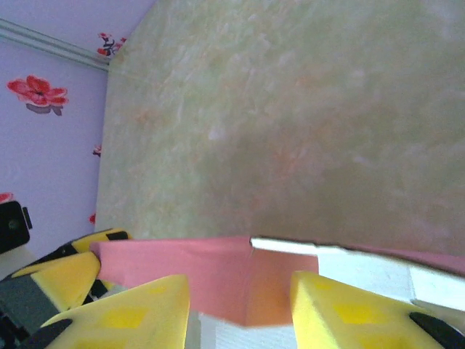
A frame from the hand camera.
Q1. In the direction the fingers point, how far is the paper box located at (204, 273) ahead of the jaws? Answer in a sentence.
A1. I'd say 0.7 inches.

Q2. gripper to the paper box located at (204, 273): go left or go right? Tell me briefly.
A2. Left, judging by the image.

